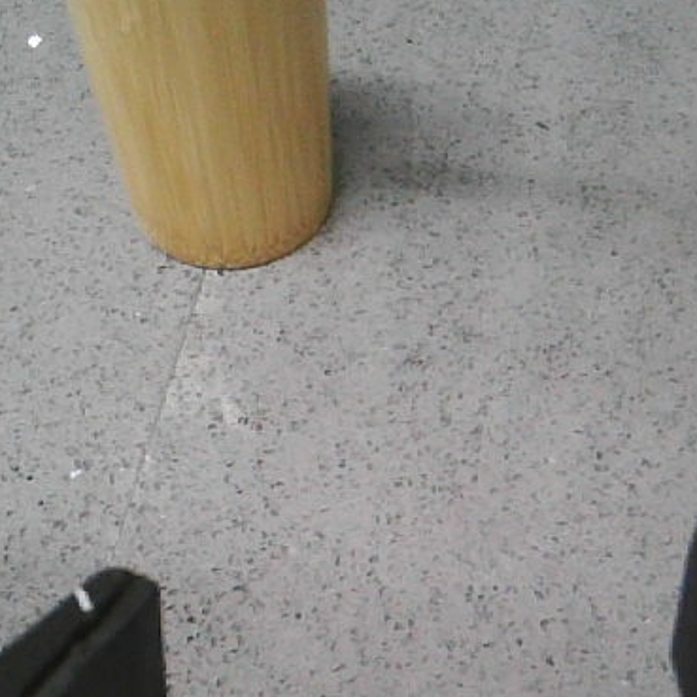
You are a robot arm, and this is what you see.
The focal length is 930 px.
Robot, how far are your fingertips from the bamboo cylinder at (203, 34), in cm? Return JSON.
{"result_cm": 20.8}

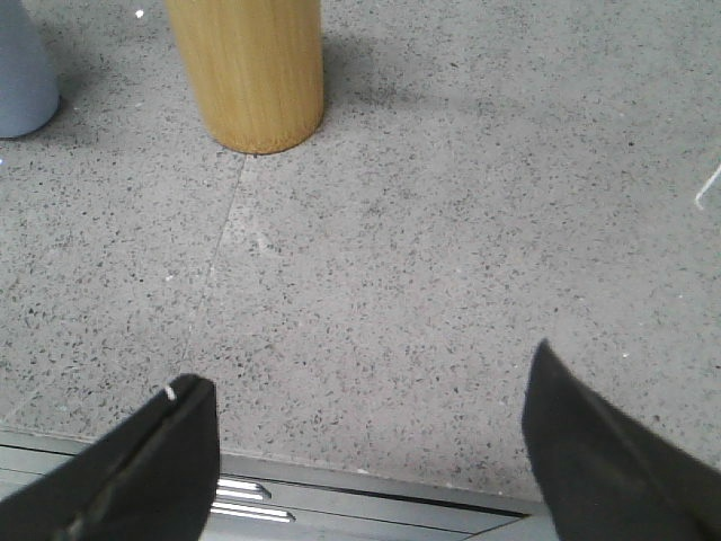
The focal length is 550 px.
Robot, how far are your fingertips from the bamboo cylinder at (251, 53), in cm? Return JSON.
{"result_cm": 21.9}

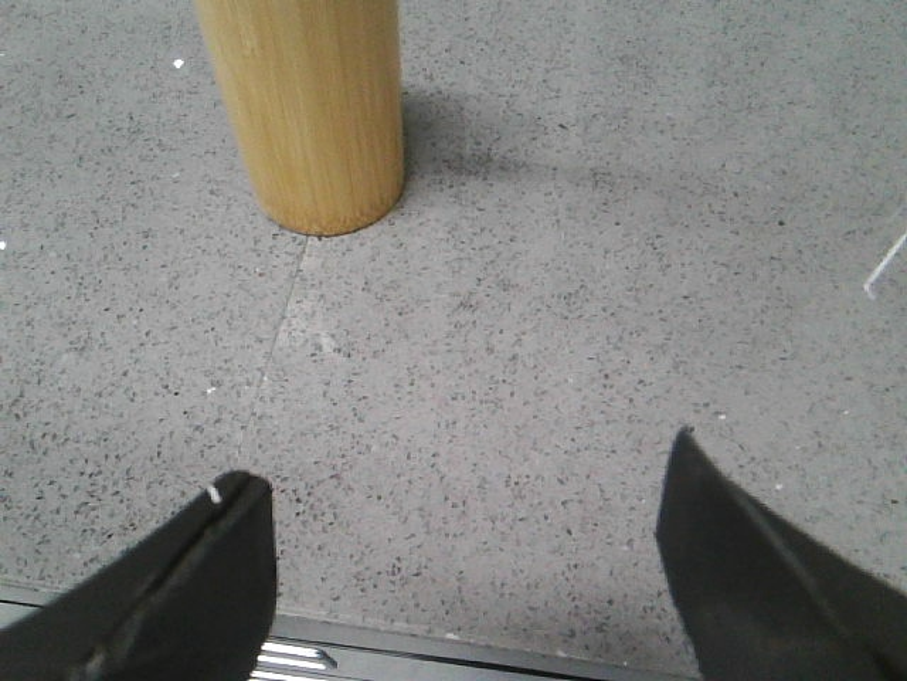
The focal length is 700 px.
Robot, how far are your fingertips from the bamboo cylinder at (306, 70), in cm? Return JSON.
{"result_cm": 20.9}

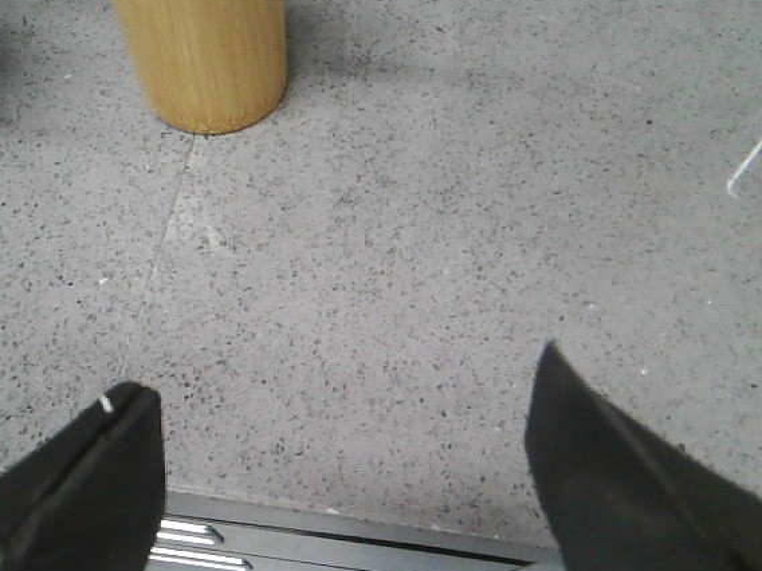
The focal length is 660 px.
Robot, how far are your fingertips from the bamboo cylinder at (200, 3), in cm? Return JSON.
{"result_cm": 21.6}

